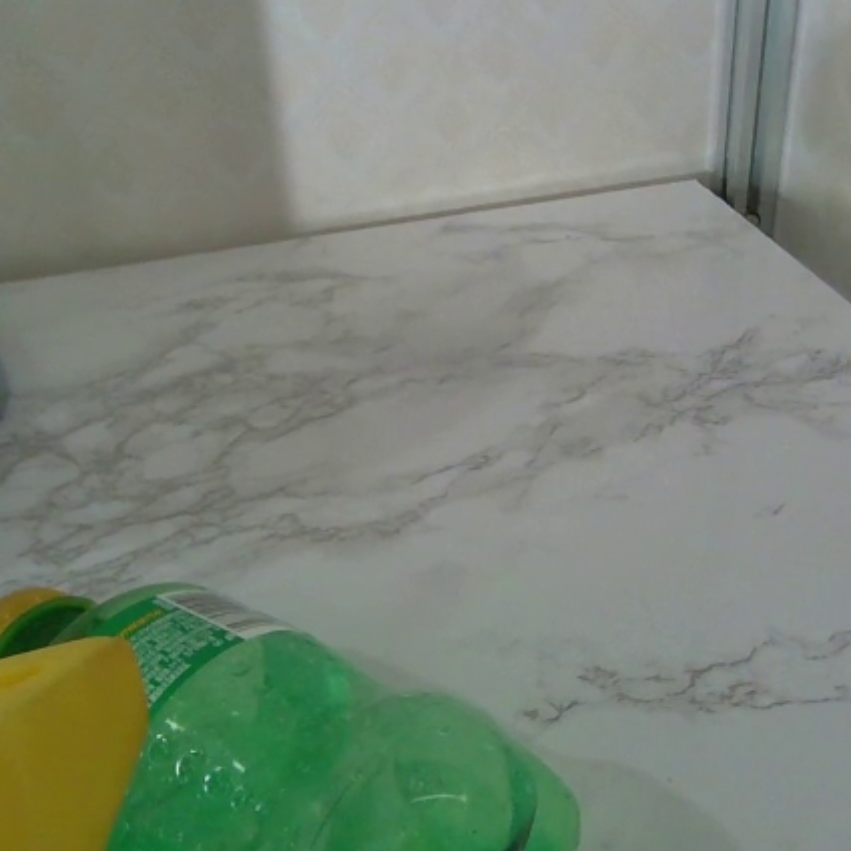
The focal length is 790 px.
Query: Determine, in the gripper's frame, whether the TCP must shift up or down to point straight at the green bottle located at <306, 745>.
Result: Down
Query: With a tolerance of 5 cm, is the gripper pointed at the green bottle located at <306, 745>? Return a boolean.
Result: False
